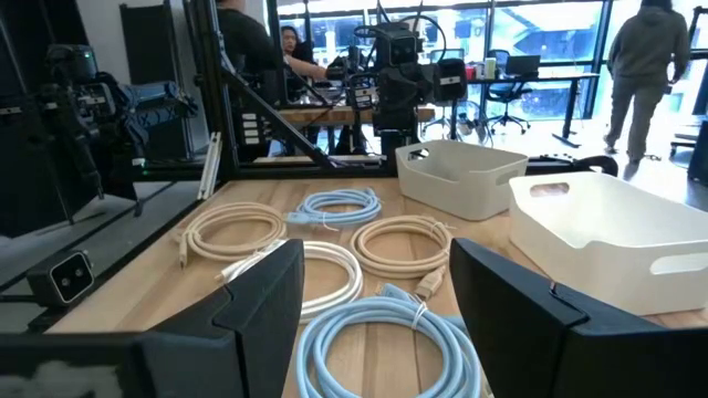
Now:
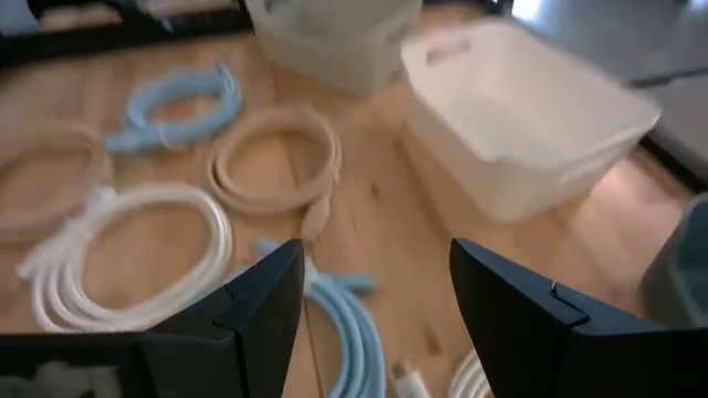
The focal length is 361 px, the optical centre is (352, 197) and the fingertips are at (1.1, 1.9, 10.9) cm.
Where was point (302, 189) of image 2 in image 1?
[420, 262]
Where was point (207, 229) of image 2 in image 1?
[345, 273]
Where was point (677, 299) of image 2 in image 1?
out of view
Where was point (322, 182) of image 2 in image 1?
[437, 261]
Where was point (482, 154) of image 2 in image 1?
[574, 244]
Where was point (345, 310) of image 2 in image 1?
[450, 335]
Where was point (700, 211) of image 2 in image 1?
out of view
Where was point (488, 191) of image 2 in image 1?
[582, 278]
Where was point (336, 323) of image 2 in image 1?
[442, 346]
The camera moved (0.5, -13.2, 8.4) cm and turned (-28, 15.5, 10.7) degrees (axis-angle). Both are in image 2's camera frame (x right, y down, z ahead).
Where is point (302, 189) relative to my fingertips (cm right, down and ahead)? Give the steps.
In image 1: (420, 262)
Lens distortion: small
With the camera's turn undone = (420, 262) rotated by (28, -15.5, -10.7) degrees = (315, 77)
Parallax in y = 77 - 189 = -112 px
Pixels from centre = 77 - 197 = -120 px
Depth = (focal length · move down - pixels from centre · move ahead) / parallax = (361 · (-13.2) - (-120) · 8.4) / (-112) = (-4765.2 - (-1008)) / (-112) = -3757.2 / (-112) = 33.5 cm
Right of the camera = (x - centre x) · depth / focal length = (302 - 352) · 33.5 / 361 = -4.6 cm
Down from the camera = (y - centre y) · depth / focal length = (189 - 197) · 33.5 / 361 = -0.7 cm
Offset = (right, down, depth) - fingertips = (-4.6, -0.7, 33.5) - (1.1, 1.9, 10.9) = (-5.7, -2.6, 22.6) cm
Is that point where the fingertips would close? no
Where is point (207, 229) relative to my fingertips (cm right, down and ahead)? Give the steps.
In image 1: (345, 273)
Lens distortion: small
With the camera's turn undone = (345, 273) rotated by (28, -15.5, -10.7) degrees = (240, 102)
Parallax in y = 102 - 229 = -127 px
Pixels from centre = 102 - 197 = -95 px
Depth = (focal length · move down - pixels from centre · move ahead) / parallax = (361 · (-13.2) - (-95) · 8.4) / (-127) = (-4765.2 - (-798)) / (-127) = -3967.2 / (-127) = 31.2 cm
Right of the camera = (x - centre x) · depth / focal length = (207 - 352) · 31.2 / 361 = -12.5 cm
Down from the camera = (y - centre y) · depth / focal length = (229 - 197) · 31.2 / 361 = 2.8 cm
Offset = (right, down, depth) - fingertips = (-12.5, 2.8, 31.2) - (1.1, 1.9, 10.9) = (-13.6, 0.9, 20.3) cm
Is that point where the fingertips would close? no
